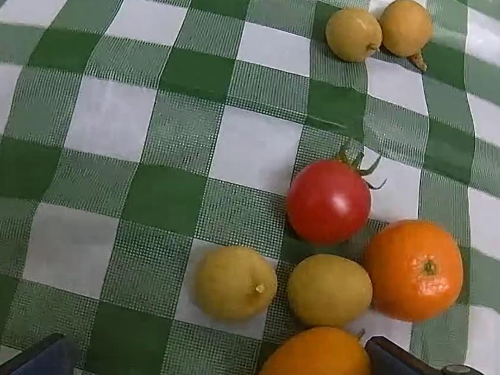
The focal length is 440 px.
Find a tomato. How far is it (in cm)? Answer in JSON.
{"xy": [327, 200], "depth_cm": 15.3}
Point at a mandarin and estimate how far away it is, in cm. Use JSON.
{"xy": [414, 269], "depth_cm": 14.3}
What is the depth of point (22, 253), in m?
0.15
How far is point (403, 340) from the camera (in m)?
0.16
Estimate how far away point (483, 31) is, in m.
0.20
